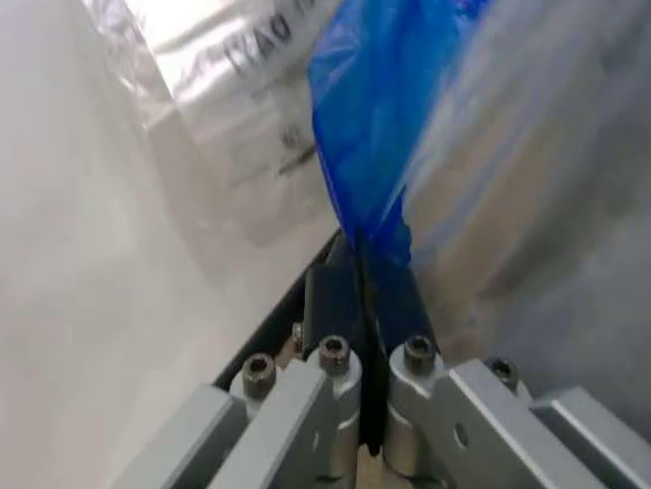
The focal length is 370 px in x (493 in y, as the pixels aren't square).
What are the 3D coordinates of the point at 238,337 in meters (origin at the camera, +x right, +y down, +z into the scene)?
(-0.110, 0.088, 0.463)

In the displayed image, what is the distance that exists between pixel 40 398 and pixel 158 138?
0.653ft

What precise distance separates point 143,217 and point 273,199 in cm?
12.4

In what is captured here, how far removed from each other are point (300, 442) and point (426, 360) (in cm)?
3.5

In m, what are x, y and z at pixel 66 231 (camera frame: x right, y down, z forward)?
(-0.210, -0.008, 0.296)

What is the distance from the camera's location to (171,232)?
363mm

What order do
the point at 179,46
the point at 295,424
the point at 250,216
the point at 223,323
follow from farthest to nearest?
1. the point at 223,323
2. the point at 250,216
3. the point at 179,46
4. the point at 295,424

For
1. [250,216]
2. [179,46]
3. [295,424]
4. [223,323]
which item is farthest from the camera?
[223,323]

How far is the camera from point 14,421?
0.989 feet

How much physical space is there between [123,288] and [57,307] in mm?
53

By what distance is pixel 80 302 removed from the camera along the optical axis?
0.317 m

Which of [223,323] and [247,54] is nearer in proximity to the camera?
[247,54]

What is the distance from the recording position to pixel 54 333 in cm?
30.8

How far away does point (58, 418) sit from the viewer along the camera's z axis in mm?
327

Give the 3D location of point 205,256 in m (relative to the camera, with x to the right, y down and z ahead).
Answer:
(-0.130, 0.010, 0.399)

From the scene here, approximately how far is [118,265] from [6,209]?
8.8cm

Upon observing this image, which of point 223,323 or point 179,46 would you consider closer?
point 179,46

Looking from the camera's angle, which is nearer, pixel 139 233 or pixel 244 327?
pixel 139 233

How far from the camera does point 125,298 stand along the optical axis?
1.133ft

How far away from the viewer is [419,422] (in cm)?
8.5

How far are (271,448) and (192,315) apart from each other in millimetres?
371

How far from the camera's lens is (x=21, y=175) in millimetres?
267

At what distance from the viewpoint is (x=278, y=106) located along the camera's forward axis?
299 millimetres
